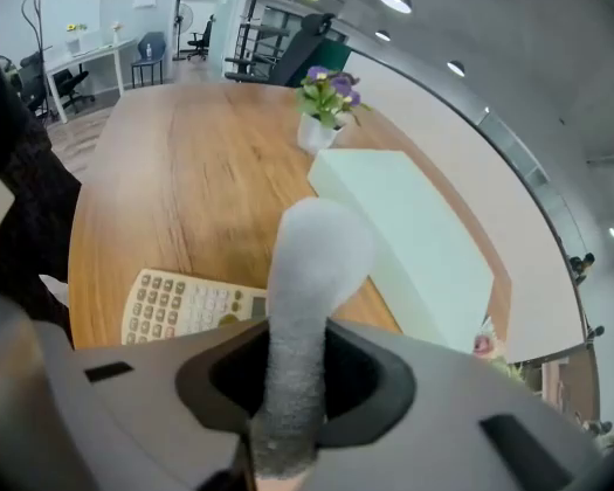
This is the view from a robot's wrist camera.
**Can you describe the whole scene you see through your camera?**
I'm looking over a brown table in a bright indoor space that looks like an office. On the table are a cream calculator, a pale green block-like object and a white pot of purple and yellow flowers, with my gripper in the foreground. Farther back there are chairs, a white desk and a standing fan, with round lights on the ceiling.

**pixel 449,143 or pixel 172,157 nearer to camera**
Pretty sure it's pixel 172,157.

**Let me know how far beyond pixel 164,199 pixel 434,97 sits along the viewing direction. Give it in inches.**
Approximately 13.6 inches.

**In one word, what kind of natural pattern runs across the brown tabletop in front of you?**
Woodgrain

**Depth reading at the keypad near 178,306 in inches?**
About 5.0 inches.

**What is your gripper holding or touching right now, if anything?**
A white, rounded, fuzzy-looking object

